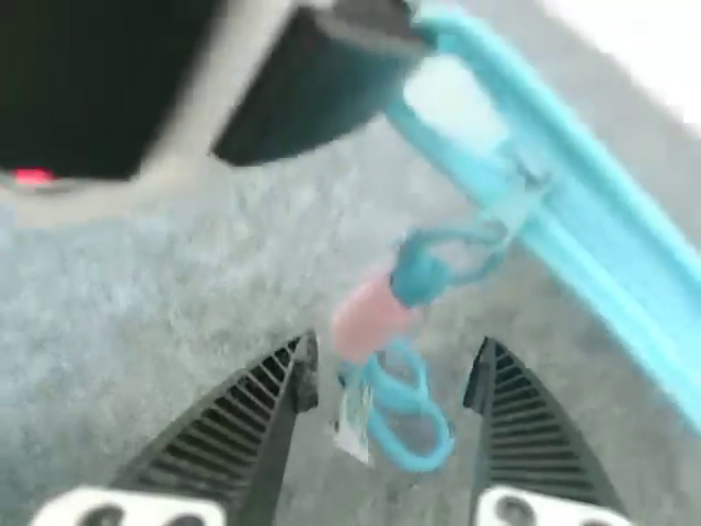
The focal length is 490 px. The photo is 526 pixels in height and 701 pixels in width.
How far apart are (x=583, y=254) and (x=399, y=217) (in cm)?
17.5

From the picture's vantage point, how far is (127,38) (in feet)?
0.158

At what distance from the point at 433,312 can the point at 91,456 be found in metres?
0.159

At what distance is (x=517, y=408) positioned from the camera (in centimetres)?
10.0

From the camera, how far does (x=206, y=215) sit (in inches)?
9.98

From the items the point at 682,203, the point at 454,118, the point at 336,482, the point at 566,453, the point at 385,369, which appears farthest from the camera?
the point at 682,203

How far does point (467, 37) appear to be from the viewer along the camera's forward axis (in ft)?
0.352

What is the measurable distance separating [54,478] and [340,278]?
0.142 metres

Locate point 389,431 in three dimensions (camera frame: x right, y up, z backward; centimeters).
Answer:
(1.2, -7.2, -21.3)

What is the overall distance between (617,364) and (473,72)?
20.3 centimetres

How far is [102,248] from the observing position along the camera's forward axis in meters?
0.233

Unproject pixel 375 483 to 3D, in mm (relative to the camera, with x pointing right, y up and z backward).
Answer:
(6, -90, -202)

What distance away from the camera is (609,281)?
4.15 inches

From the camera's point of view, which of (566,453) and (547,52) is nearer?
(566,453)

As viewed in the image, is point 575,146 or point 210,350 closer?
point 575,146

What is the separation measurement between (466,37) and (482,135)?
0.021m

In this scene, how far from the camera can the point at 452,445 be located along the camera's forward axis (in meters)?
0.216

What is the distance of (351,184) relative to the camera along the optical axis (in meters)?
0.284

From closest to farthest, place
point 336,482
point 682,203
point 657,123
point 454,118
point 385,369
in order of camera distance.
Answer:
point 454,118 → point 336,482 → point 385,369 → point 682,203 → point 657,123

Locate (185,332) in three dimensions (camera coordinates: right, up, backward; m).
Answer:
(-0.078, -0.031, -0.219)

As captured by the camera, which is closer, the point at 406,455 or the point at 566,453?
the point at 566,453

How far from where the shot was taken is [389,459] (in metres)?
0.207

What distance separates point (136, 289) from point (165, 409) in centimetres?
5.8
